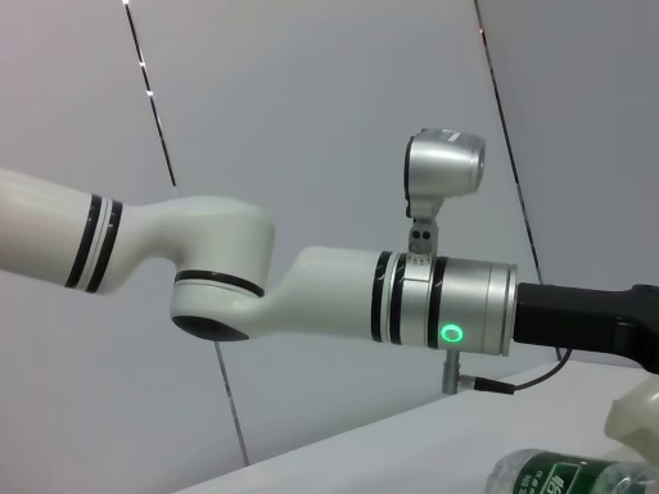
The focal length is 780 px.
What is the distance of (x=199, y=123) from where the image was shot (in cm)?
86.2

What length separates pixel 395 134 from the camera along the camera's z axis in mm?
917

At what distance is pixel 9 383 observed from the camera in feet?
2.617

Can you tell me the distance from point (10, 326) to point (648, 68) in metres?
0.668

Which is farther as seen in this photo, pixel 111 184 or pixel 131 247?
pixel 111 184

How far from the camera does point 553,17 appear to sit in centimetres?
82.5

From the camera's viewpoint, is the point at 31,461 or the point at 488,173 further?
the point at 488,173

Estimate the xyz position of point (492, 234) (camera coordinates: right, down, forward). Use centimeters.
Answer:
(20.0, -1.6, 94.4)

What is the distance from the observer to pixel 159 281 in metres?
0.853

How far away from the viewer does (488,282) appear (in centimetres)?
46.5

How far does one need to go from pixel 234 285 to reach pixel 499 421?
1.222 feet

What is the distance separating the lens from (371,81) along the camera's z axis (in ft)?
2.990

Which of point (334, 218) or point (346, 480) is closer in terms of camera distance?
point (346, 480)

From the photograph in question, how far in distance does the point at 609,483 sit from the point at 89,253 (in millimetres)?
329

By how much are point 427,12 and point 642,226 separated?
0.362 metres

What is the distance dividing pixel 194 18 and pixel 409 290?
20.41 inches

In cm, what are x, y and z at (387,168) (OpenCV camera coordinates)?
(6.8, -9.2, 91.3)

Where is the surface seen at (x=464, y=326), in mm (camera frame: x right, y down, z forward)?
(81, 48, 464)

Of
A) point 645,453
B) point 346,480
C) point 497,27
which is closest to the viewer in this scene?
point 645,453

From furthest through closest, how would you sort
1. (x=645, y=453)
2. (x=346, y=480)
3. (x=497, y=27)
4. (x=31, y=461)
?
(x=497, y=27) > (x=31, y=461) > (x=346, y=480) > (x=645, y=453)

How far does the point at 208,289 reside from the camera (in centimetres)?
50.2

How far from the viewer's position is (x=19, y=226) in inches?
18.88

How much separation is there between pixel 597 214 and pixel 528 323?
418 mm
